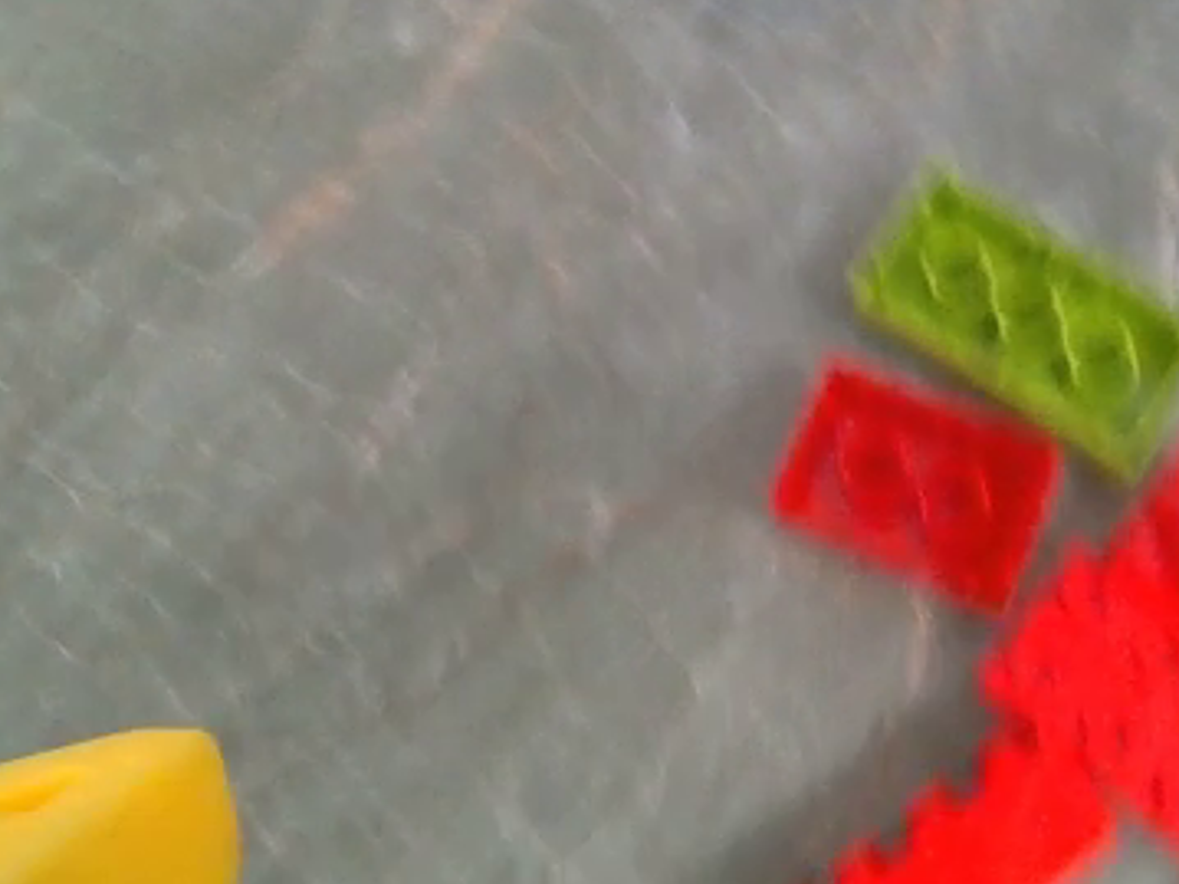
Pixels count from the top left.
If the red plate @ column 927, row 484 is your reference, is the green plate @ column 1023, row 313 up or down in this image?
Up
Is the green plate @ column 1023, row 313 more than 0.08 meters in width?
Nope
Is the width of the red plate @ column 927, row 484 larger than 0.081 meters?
Nope
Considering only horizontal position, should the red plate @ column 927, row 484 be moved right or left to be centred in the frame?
Left
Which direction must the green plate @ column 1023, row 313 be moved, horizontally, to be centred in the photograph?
Left
